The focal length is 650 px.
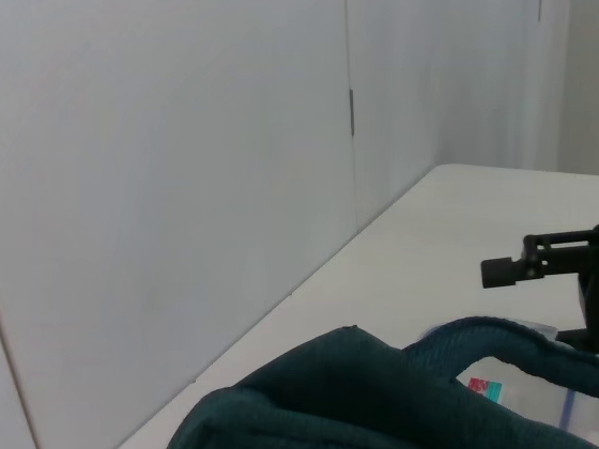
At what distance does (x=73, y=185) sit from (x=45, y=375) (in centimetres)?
9.9

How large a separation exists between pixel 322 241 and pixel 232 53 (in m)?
0.209

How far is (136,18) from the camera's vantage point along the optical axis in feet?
1.168

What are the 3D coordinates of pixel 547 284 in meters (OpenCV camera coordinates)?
(0.199, 0.049, 0.527)

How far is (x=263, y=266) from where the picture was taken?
50.5 cm

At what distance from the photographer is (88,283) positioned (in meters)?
0.353

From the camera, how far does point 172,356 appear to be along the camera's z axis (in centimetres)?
42.5

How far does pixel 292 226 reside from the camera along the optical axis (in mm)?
533

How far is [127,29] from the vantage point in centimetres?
35.2

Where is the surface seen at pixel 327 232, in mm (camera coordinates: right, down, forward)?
(26, 7, 591)

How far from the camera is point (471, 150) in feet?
3.094

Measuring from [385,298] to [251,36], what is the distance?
0.228m

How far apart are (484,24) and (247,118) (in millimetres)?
562

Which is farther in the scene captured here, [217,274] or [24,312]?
[217,274]

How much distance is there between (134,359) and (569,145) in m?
1.421

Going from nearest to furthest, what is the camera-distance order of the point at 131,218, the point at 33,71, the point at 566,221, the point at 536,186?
the point at 33,71 < the point at 131,218 < the point at 566,221 < the point at 536,186

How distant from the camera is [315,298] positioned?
536 millimetres

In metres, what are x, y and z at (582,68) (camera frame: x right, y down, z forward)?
(0.643, -0.354, 1.502)

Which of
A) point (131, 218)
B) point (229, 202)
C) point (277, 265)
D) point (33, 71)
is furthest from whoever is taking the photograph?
point (277, 265)

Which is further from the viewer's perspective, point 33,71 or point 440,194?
point 440,194

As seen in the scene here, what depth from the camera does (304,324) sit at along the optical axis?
19.73 inches

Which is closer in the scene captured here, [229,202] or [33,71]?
[33,71]

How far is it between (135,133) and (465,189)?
466 millimetres
